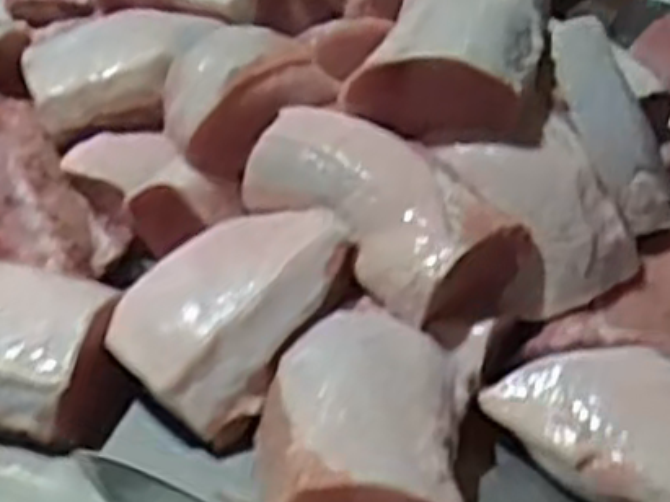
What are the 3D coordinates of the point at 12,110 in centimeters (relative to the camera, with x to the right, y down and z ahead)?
(-26.6, -11.6, 92.7)

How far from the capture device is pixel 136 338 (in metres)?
0.759

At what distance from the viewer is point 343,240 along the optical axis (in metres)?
0.784

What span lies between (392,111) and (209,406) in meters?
0.244

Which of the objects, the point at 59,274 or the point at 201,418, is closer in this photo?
the point at 201,418

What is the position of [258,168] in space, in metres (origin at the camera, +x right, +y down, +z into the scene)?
(-0.055, -0.059, 0.821)

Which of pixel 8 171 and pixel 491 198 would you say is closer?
pixel 491 198

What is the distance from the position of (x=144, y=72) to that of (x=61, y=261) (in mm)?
184

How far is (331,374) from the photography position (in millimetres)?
732

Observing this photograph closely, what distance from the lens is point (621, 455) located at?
28.23 inches

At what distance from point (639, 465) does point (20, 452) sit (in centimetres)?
39.2

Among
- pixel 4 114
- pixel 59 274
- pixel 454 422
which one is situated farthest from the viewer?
pixel 4 114

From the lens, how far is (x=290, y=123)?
825 millimetres

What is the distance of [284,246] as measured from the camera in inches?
31.58

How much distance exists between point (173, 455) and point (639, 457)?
29.5 centimetres

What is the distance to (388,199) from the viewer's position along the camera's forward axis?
0.787 m

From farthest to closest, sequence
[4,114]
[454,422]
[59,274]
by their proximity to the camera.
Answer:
[4,114] → [59,274] → [454,422]

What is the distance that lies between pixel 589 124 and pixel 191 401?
34.9 centimetres

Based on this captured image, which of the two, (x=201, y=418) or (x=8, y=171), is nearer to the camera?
(x=201, y=418)

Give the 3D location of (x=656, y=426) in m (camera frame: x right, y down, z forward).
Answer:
(0.196, 0.107, 0.725)

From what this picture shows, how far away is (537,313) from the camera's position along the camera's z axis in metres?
0.796

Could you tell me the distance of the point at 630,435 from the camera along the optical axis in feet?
2.361

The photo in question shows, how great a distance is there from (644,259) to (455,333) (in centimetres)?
16.7
